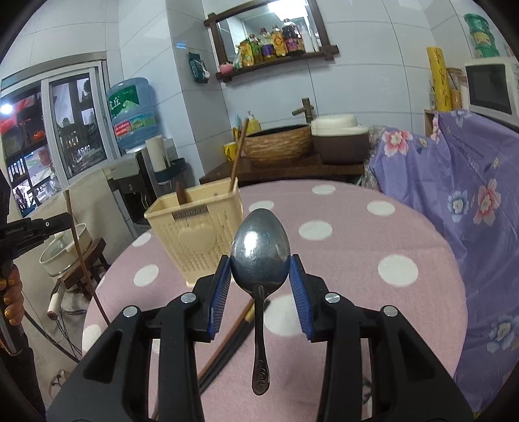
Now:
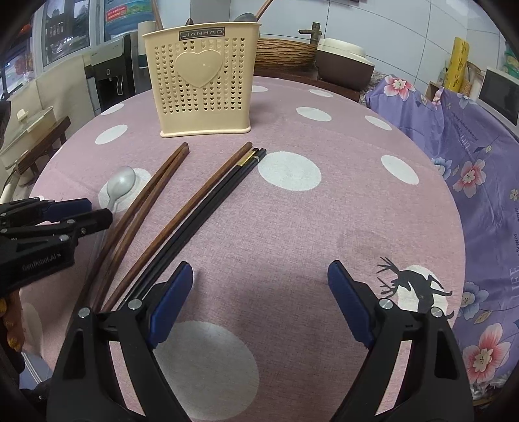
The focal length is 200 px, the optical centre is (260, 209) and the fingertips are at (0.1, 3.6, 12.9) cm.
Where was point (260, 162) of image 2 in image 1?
[265, 313]
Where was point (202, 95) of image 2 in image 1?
[209, 257]
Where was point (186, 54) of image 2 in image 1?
[184, 232]
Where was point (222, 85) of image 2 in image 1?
[222, 249]
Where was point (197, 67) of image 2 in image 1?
[197, 239]
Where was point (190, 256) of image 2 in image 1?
[219, 389]
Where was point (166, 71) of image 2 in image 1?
[174, 243]
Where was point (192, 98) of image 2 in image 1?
[202, 260]
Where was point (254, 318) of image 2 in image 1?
out of view
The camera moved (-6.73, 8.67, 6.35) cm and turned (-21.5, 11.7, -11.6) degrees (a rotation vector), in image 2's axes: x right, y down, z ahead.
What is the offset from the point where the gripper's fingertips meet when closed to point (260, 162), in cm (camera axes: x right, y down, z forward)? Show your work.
In image 1: (265, 313)
Lens distortion: too large to triangulate
Estimated depth ~ 21.9 cm
Right of the camera = (x - centre x) * depth / focal length = (260 - 260) * 21.9 / 200 = 0.0 cm
Down from the camera = (y - centre y) * depth / focal length = (162 - 209) * 21.9 / 200 = -5.1 cm
From the fingertips = (right, down, depth) - fingertips = (0.0, -5.1, 21.9) - (0.1, 3.6, 12.9) = (-0.1, -8.7, 9.0) cm
Between the fingers? no
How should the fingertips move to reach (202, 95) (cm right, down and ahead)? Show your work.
In image 1: (209, 257)
Lens distortion: too large to triangulate
Estimated depth ~ 21.4 cm
Right of the camera ~ -7.3 cm
Down from the camera ~ -14.2 cm
From the fingertips = (right, down, depth) - fingertips = (-7.3, -14.2, 21.4) - (0.1, 3.6, 12.9) = (-7.4, -17.8, 8.5) cm
Between the fingers? no
